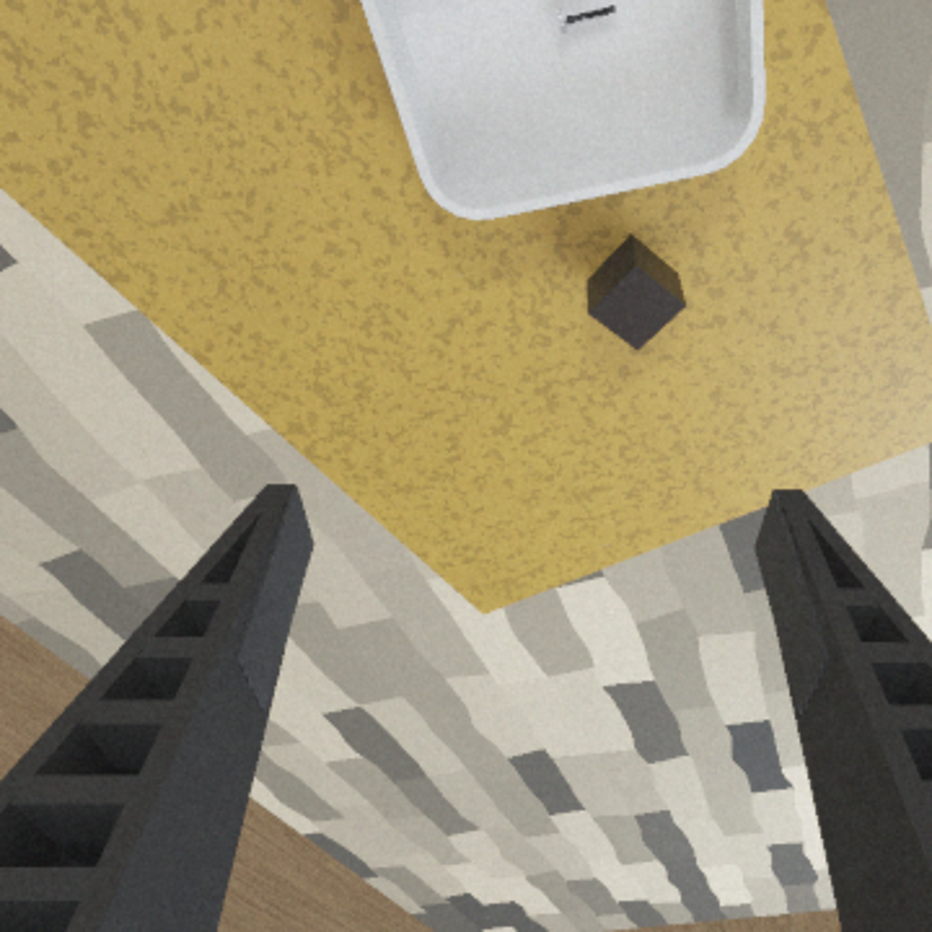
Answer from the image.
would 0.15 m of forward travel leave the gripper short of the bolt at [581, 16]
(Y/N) Y
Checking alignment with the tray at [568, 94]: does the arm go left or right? right
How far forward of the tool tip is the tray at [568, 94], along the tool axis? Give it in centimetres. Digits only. 30.3
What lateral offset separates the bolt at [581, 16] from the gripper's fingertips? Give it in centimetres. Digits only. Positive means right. +1.8
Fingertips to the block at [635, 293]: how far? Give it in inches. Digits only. 11.6
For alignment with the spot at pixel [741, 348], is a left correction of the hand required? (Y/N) N
